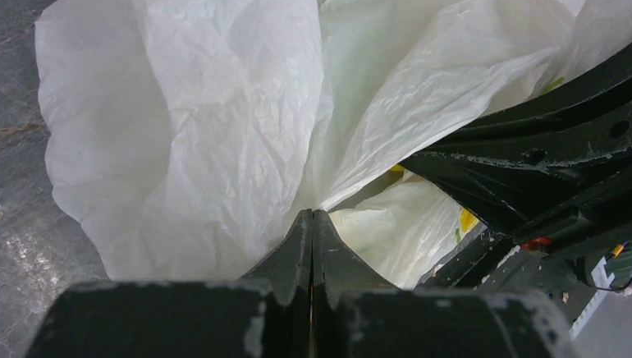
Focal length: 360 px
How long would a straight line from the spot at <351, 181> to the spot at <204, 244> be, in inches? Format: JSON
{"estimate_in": 2.5}
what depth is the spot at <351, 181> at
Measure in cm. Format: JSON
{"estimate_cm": 14.9}
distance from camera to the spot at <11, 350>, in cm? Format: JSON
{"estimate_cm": 15.1}
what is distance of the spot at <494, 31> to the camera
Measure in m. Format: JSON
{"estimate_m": 0.171}
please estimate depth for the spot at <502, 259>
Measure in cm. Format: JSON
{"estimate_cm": 31.1}
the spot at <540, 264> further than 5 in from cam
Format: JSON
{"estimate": true}
